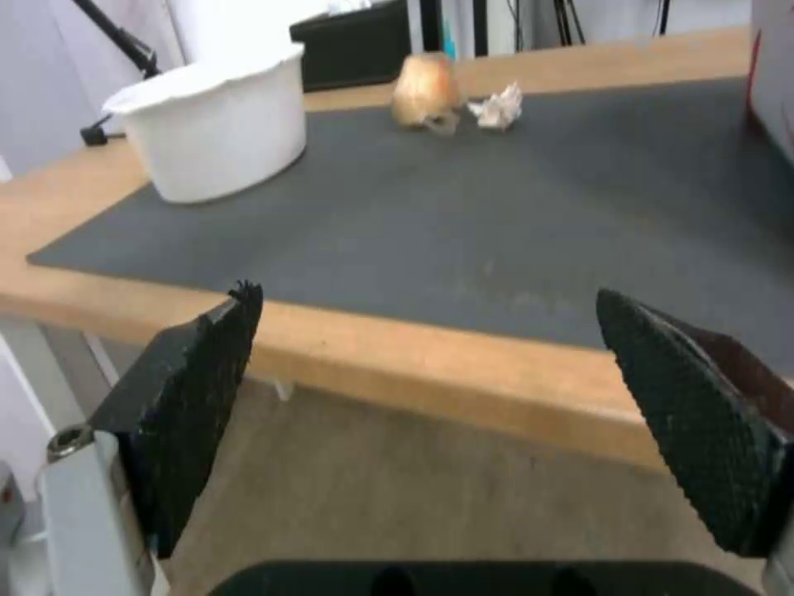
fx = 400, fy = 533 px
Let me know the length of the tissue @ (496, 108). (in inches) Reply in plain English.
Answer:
In real life, the tissue @ (496, 108) is about 2.0 inches long.
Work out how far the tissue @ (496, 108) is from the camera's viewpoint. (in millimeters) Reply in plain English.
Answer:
The tissue @ (496, 108) has a depth from the camera of 443 millimeters.
